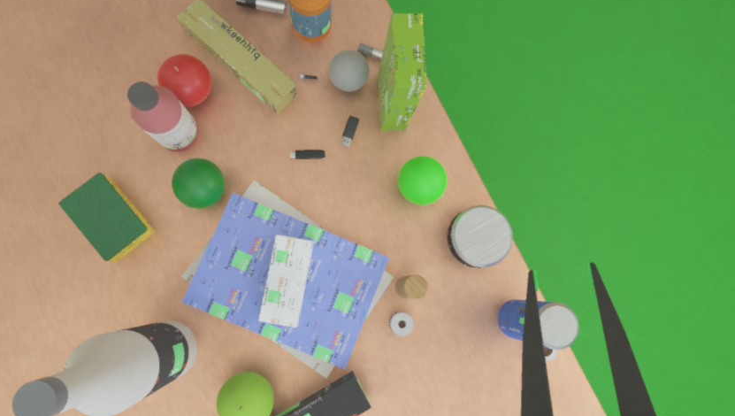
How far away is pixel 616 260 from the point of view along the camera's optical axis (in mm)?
1462

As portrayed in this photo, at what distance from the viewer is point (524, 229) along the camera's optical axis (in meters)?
1.455

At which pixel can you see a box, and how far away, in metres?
[237, 55], 0.688 metres

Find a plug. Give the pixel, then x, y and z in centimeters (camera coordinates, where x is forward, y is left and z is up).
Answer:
(349, 130), at (71.2, 2.5, 11.0)

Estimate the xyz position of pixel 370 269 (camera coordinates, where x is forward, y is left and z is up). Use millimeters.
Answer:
(667, -4, -82)

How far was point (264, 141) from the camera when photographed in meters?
0.710

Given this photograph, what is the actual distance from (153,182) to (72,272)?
0.155 meters

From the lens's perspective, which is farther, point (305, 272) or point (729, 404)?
point (729, 404)

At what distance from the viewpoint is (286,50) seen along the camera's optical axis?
73.3cm

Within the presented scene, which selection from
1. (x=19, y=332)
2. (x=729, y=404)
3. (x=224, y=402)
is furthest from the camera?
(x=729, y=404)

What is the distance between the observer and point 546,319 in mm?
566

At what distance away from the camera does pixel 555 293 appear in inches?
56.42

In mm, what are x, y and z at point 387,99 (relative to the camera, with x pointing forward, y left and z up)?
(632, -26, 137)

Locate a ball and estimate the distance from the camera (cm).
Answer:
(422, 180), 65.0 cm

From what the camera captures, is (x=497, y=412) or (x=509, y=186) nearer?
(x=497, y=412)

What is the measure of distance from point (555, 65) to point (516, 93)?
6.30 inches

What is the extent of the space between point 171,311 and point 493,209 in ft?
1.483

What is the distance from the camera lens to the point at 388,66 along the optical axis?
2.018 ft

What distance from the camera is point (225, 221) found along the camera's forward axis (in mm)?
662

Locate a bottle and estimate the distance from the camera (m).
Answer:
[163,116], 0.592 m

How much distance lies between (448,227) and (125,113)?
479 mm
